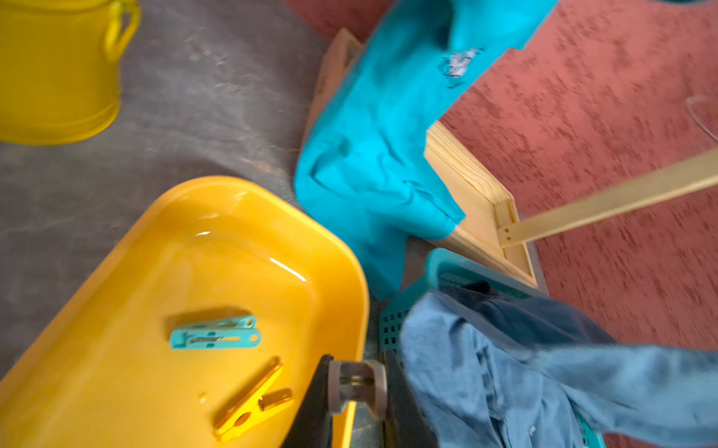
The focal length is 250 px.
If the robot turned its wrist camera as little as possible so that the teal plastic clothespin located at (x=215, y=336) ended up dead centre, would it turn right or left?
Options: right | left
left
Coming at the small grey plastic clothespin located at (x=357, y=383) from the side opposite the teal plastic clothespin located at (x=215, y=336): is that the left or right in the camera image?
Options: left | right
right
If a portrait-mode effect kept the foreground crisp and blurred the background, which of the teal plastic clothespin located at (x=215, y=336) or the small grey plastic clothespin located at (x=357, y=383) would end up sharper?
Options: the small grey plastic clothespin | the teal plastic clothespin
the small grey plastic clothespin
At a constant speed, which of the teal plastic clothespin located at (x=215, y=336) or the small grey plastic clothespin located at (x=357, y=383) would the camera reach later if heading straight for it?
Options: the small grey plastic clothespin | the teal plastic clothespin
the teal plastic clothespin
